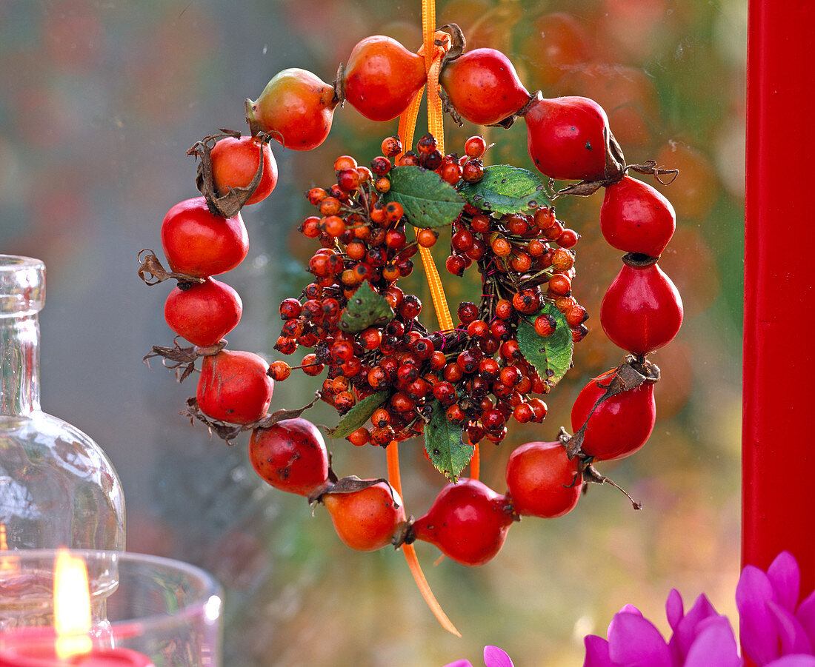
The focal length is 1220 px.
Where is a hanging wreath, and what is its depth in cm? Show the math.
Location: (389, 323)
Edges: (271, 79), (575, 504)
Span in pixels = √((575 − 271)² + (504 − 79)²) = 523 px
Physical span ≈ 14.8 cm
Distance from the camera = focal length × physical span / span in pixels = 1220 × 14.8 / 523 = 34.5 cm
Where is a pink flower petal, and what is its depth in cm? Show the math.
Location: (690, 628)
Edges: (673, 659), (707, 598)
Span in pixels = √((707 − 673)² + (659 − 598)²) = 70 px
Physical span ≈ 1.7 cm
Distance from the camera = focal length × physical span / span in pixels = 1220 × 1.7 / 70 = 29.6 cm
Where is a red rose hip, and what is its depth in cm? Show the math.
Location: (641, 307)
Edges: (641, 255), (641, 354)
Span in pixels = 354 − 255 = 99 px
Physical span ≈ 2.8 cm
Distance from the camera = focal length × physical span / span in pixels = 1220 × 2.8 / 99 = 34.5 cm
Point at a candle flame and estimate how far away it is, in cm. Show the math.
Location: (71, 606)
Edges: (66, 549), (73, 656)
Span in pixels = √((73 − 66)² + (656 − 549)²) = 107 px
Physical span ≈ 2.4 cm
Distance from the camera = focal length × physical span / span in pixels = 1220 × 2.4 / 107 = 27.4 cm
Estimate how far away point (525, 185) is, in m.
0.333
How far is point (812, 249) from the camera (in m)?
0.343
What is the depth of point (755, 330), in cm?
34.9
